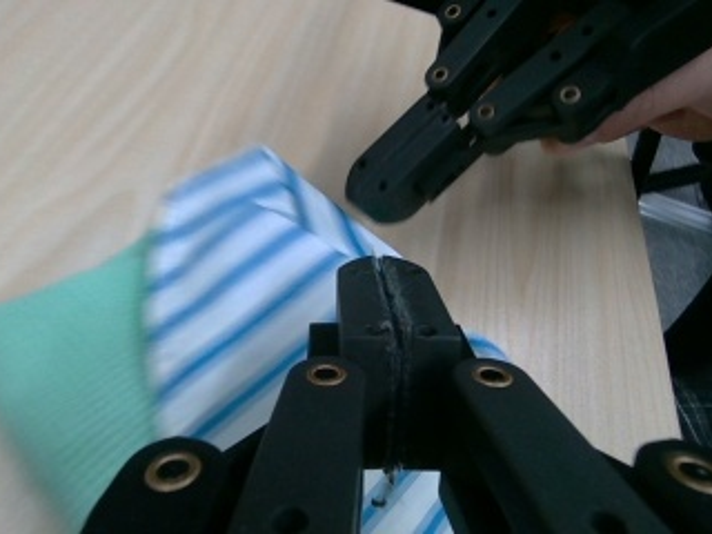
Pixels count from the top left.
Roughly how far is the spot at 12,332 from the spot at 305,170 in the actual scene?
Roughly 132 mm in a straight line.

For this image, determine the depth of the spot at 305,170.
About 224 mm.

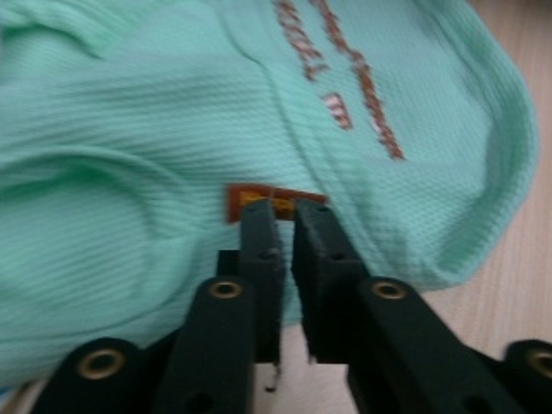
Roughly how far is the spot at 164,387 from the spot at 7,342 in the actual scene?
Roughly 54 mm in a straight line.

For this image, determine the depth of the spot at 406,319.
About 62 mm.

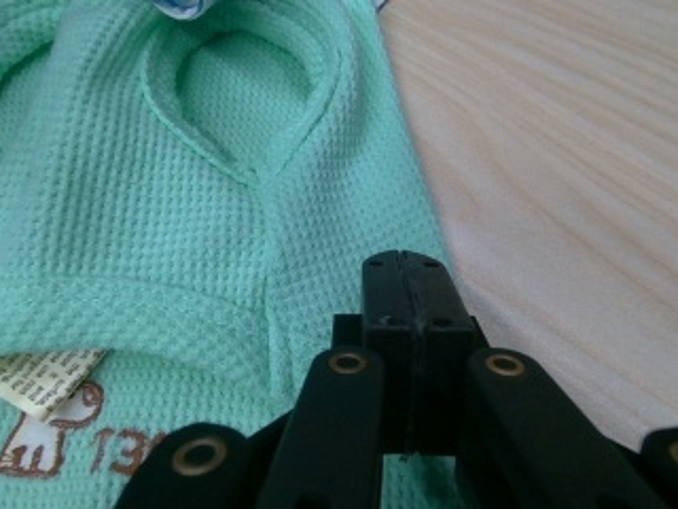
Roughly how far is the spot at 333,71 from the spot at 257,160 in the actual scene?
Roughly 33 mm in a straight line.

For this image, determine the depth of the spot at 234,39.
About 151 mm.

